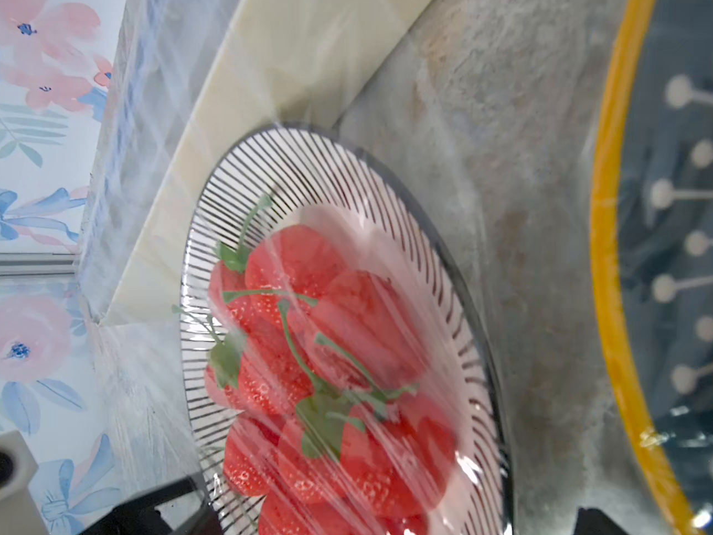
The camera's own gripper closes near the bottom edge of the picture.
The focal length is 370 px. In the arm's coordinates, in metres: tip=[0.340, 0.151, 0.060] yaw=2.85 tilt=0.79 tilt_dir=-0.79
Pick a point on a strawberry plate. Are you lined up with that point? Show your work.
Strawberry plate: at (291, 180)
Where the gripper would land, going straight down: (507, 453)
Error right in the image ≈ -0.076 m
Error up in the image ≈ 0.093 m
Image right, in the arm's axes = (cos(yaw), sin(yaw)) = (cos(2.85), sin(2.85)) = (-0.958, 0.287)
Image up, in the arm's axes = (-sin(yaw), cos(yaw)) = (-0.287, -0.958)
Move = error right · image right + error up · image up = -0.076 · (-0.958, 0.287) + 0.093 · (-0.287, -0.958) = (0.046, -0.111) m
Target = tip + move = (0.340, 0.151) + (0.046, -0.111) = (0.386, 0.040) m
Length of the move = √(0.046² + (-0.111)²) = 0.120 m
Lined up (within 0.02 m)? 0.120 ≥ 0.02, so no
